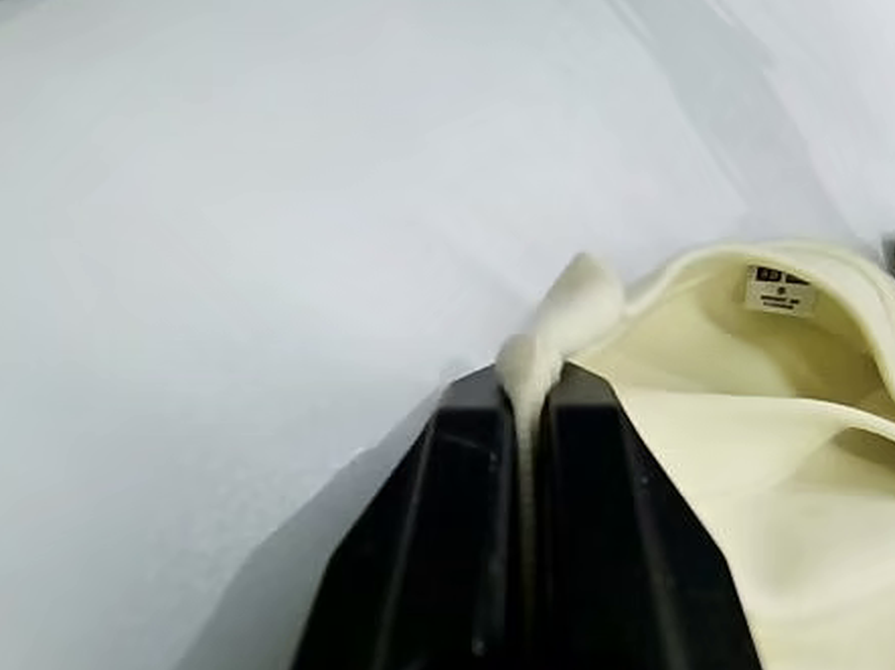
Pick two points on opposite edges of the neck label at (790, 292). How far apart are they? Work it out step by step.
True size ≈ 1.5 cm
Opposite edges: (745, 285), (815, 297)
Size in pixels = √((815 − 745)² + (297 − 285)²) = 71 px
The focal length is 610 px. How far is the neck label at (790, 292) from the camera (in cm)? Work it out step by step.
Depth = focal length × true size ÷ size in pixels = 610 × 1.5 ÷ 71 = 12.9 cm
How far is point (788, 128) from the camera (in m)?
0.264
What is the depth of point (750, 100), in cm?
25.4
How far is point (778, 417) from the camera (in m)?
0.116
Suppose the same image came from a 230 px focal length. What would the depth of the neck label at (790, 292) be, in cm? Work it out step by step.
Depth = focal length × true size ÷ size in pixels = 230 × 1.5 ÷ 71 = 4.9 cm
